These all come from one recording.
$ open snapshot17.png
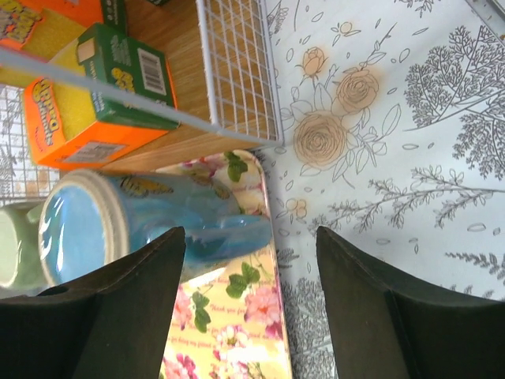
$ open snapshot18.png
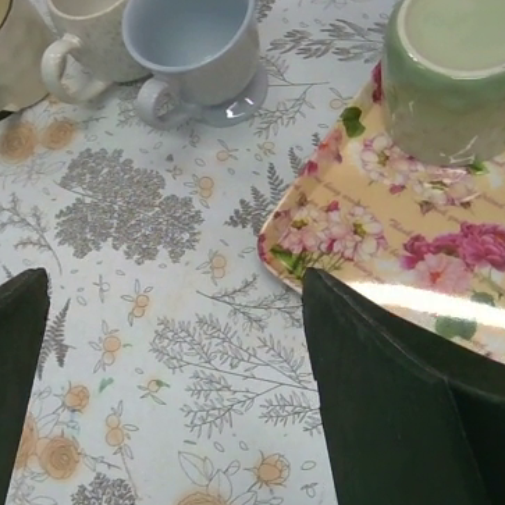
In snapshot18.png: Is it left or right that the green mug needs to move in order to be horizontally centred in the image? Left.
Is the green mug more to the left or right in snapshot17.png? Left.
